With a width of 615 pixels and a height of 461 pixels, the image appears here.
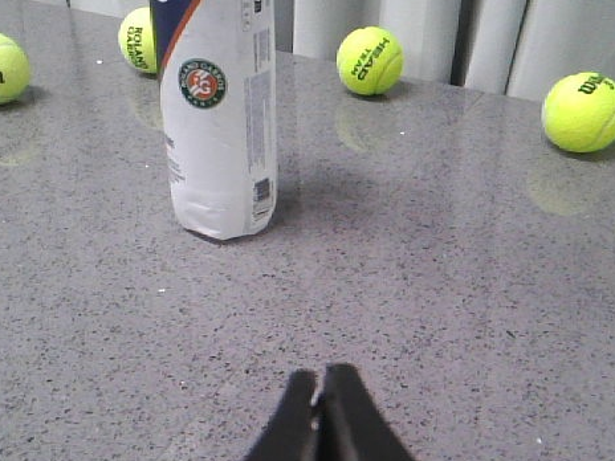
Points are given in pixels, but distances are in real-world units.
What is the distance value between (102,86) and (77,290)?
344 mm

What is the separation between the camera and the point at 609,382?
34.6cm

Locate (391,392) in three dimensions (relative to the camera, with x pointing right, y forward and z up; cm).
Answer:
(4.4, 33.8, -8.5)

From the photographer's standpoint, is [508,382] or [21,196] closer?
[508,382]

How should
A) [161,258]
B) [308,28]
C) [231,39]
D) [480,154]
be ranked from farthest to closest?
[308,28], [480,154], [161,258], [231,39]

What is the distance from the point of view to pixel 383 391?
33.9 cm

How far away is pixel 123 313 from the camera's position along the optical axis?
1.276 feet

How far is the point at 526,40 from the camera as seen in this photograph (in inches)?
25.53

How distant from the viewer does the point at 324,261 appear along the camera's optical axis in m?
0.43

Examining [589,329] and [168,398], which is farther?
[589,329]

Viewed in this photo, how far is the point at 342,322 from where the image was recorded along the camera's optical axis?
15.07 inches

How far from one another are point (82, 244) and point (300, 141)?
0.723 feet

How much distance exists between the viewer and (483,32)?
0.67m

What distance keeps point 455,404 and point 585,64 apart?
1.469ft

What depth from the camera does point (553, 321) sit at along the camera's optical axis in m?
0.39

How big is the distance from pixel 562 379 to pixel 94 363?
251 millimetres

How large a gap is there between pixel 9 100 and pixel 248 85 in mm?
348

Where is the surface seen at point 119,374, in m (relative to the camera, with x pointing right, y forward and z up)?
(-0.099, 0.348, -0.076)

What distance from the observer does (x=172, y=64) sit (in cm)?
38.0

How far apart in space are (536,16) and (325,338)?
42.8 cm

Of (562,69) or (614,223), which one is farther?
(562,69)

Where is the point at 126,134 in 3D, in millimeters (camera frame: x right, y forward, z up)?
(-162, 591, 86)

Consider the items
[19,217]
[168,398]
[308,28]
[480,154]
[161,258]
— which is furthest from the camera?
[308,28]
